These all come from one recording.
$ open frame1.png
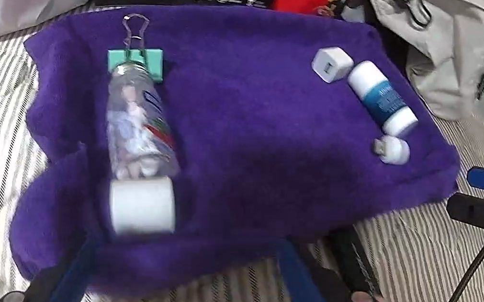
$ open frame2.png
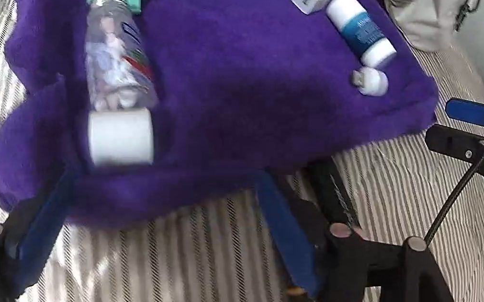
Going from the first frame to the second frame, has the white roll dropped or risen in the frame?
risen
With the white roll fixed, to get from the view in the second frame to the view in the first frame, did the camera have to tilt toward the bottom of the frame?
no
